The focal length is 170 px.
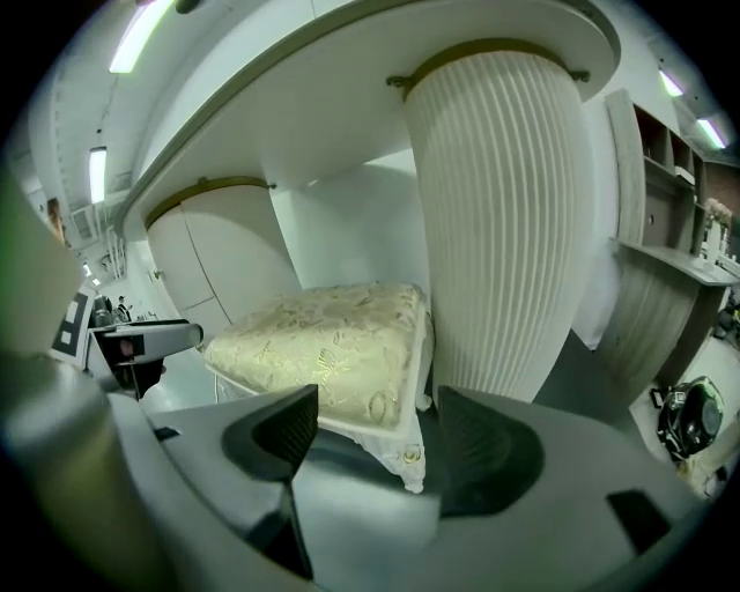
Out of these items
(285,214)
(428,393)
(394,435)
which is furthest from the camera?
(285,214)

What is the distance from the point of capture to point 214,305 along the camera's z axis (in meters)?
0.32

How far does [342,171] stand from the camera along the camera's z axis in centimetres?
53.9

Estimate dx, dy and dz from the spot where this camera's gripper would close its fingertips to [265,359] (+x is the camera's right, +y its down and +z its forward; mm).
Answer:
(-113, 16, 67)

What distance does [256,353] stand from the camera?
183mm

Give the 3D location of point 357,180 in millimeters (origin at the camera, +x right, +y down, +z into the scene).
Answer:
(-48, -410, 543)

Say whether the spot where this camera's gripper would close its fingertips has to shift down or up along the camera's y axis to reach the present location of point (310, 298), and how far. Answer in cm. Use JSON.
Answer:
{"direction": "up", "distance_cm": 5.2}

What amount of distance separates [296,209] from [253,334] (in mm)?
631

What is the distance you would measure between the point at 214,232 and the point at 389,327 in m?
0.41

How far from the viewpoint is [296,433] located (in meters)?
0.07

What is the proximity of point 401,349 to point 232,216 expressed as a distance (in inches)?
17.45

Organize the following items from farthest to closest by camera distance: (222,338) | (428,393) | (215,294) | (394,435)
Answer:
1. (428,393)
2. (215,294)
3. (222,338)
4. (394,435)

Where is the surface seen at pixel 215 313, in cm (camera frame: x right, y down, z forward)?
(-36.5, 3.7, 32.9)

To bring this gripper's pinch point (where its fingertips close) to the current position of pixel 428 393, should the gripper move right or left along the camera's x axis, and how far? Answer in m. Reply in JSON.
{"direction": "right", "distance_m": 0.177}

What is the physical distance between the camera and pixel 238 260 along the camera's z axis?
34.5 centimetres

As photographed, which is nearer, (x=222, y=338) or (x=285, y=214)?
(x=222, y=338)

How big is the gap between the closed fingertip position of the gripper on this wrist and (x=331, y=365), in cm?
5.1

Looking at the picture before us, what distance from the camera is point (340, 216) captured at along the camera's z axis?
0.63 meters

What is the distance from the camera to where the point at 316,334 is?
192 millimetres

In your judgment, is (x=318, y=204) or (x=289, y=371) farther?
(x=318, y=204)

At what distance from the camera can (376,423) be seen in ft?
0.36

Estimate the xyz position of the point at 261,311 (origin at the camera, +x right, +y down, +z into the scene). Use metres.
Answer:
(-0.213, 0.026, 0.306)

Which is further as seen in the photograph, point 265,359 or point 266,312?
point 266,312

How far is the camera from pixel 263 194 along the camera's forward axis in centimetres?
39.1

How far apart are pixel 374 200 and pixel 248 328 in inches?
21.53

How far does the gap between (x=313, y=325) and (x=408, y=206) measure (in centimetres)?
51.5

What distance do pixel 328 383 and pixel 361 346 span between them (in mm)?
45
